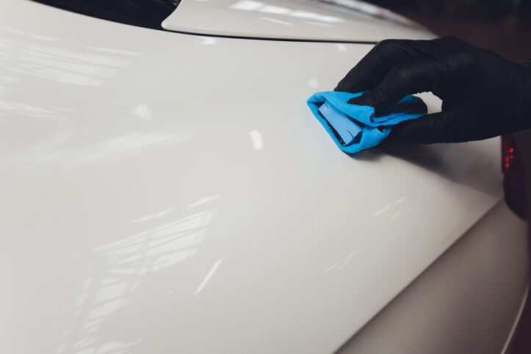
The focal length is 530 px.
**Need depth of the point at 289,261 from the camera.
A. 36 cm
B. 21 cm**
A.

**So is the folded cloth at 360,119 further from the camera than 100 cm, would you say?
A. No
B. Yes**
A.

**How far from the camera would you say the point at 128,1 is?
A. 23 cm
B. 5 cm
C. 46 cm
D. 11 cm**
C.

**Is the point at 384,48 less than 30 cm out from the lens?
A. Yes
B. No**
B.

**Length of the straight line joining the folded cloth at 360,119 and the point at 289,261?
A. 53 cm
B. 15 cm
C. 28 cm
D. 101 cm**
B.

